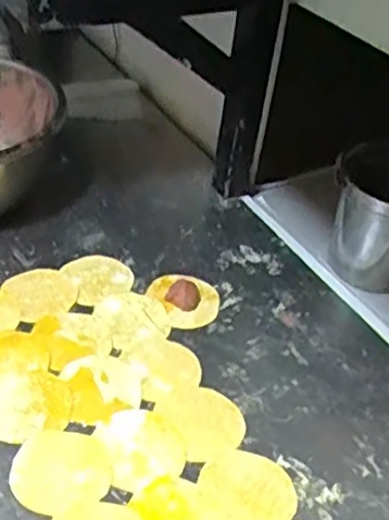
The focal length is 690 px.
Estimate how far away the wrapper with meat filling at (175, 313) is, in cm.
76.7
